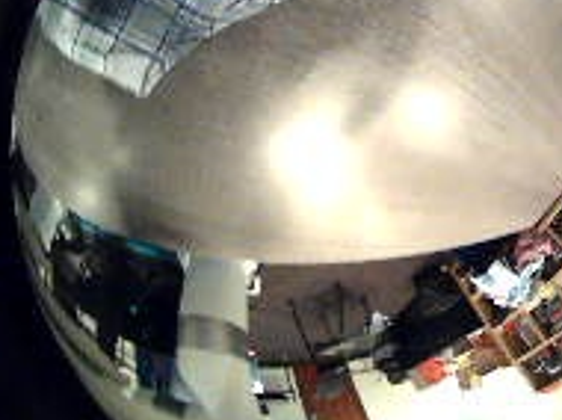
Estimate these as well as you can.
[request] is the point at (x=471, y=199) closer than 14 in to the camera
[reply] Yes
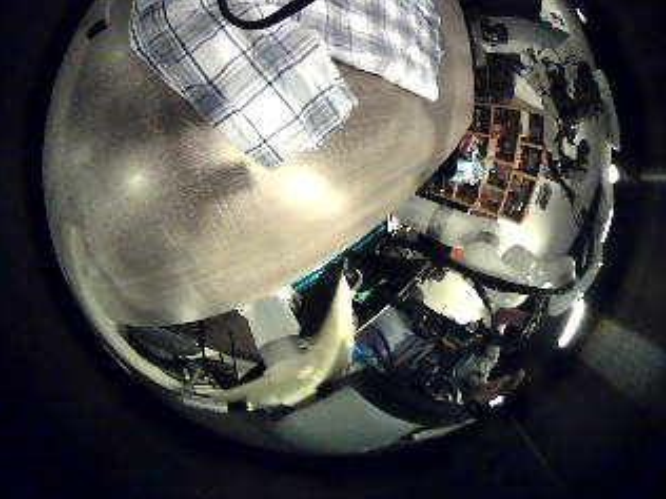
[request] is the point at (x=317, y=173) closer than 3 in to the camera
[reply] No
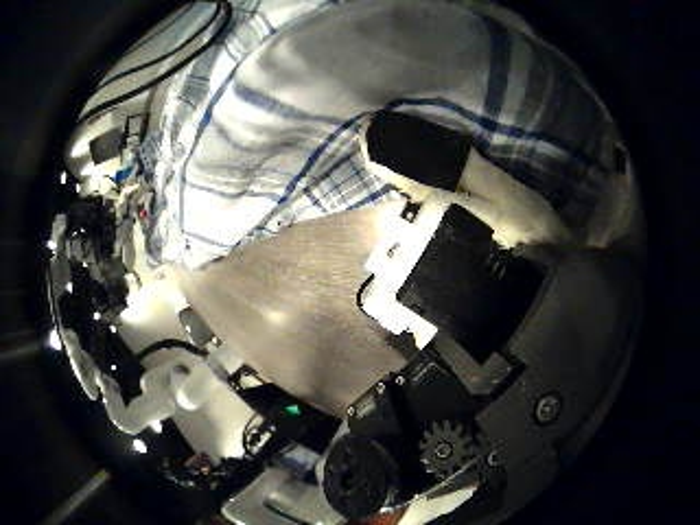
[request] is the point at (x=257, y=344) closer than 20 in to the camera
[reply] Yes
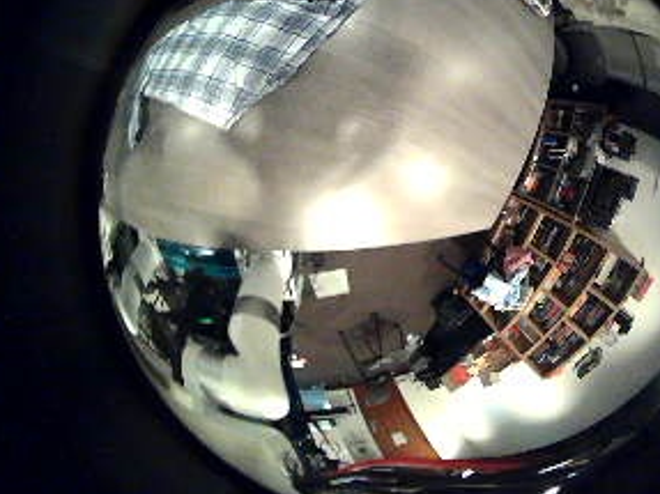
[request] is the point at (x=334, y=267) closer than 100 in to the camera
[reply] Yes
